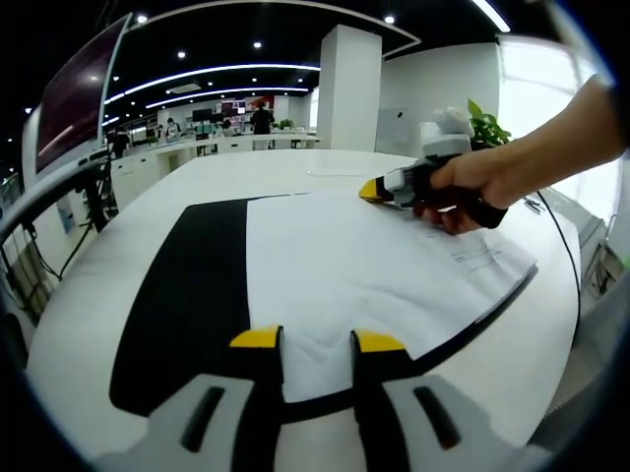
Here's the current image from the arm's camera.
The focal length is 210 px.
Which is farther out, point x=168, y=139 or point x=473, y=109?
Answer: point x=168, y=139
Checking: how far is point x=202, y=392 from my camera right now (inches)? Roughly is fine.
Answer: 2
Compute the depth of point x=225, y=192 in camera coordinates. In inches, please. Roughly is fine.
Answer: 14
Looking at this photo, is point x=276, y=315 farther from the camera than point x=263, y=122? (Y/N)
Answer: N
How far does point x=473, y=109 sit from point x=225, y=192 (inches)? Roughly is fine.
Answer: 41
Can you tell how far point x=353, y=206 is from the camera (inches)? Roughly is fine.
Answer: 12
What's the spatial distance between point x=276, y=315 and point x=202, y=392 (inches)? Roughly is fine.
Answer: 3
